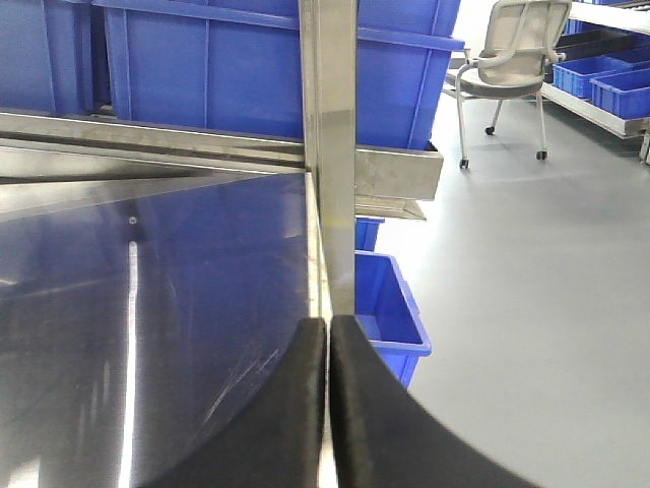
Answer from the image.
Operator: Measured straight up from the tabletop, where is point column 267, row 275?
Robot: about 0.0 cm
